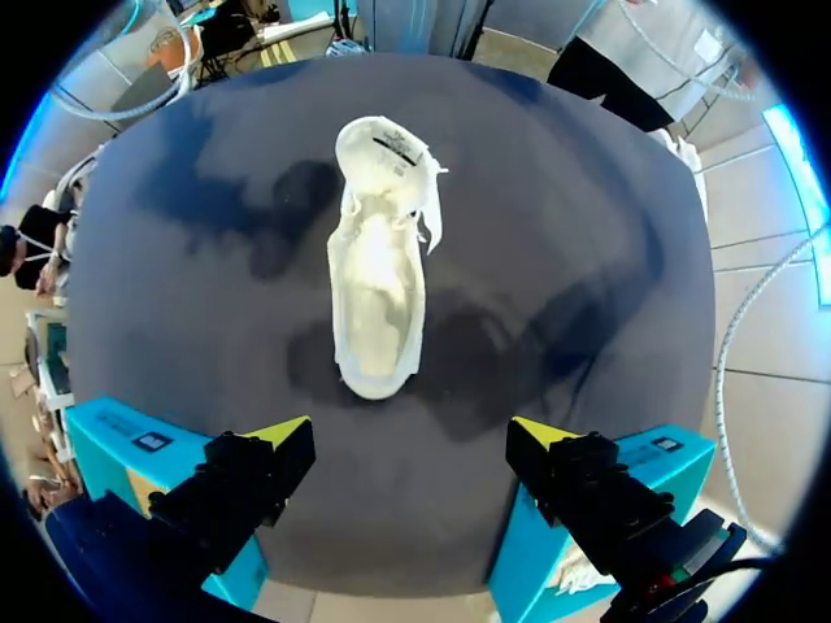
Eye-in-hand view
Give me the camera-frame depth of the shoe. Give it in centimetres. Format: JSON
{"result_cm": 21.5}
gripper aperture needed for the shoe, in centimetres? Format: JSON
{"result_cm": 7.2}
